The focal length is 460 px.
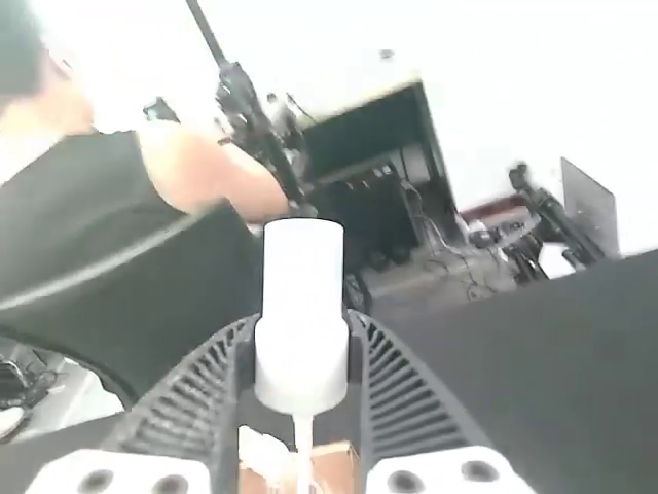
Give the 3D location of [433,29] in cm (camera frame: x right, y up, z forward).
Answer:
(31.4, 70.9, 151.4)

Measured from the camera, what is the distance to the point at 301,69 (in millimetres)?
1699

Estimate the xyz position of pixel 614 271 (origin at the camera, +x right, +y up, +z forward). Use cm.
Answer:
(27.5, -2.4, 46.1)

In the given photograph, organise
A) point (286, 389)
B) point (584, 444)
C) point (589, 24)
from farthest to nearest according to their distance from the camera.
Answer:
point (589, 24) → point (584, 444) → point (286, 389)

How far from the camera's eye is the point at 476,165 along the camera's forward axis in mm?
1655

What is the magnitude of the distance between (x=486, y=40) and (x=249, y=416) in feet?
4.602

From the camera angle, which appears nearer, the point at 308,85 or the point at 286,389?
the point at 286,389

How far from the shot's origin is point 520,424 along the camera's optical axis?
385mm

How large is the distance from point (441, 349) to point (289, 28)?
1.504 m

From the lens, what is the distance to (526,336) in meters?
0.447

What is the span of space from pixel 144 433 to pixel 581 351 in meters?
0.417

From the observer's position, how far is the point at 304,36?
1656mm

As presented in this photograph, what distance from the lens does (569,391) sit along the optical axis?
0.390m

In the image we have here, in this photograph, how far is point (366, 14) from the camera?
1575 millimetres

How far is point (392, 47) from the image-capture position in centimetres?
158.5

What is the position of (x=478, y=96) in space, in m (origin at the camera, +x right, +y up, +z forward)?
(0.474, 0.505, 1.554)

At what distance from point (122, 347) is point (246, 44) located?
53.56 inches

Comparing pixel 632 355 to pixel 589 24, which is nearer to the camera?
pixel 632 355

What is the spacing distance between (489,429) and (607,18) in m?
1.423

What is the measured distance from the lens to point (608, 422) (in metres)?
0.359

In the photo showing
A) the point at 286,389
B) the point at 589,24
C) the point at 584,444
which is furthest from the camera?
the point at 589,24

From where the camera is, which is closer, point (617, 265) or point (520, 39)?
point (617, 265)

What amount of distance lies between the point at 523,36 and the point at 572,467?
1.428 m
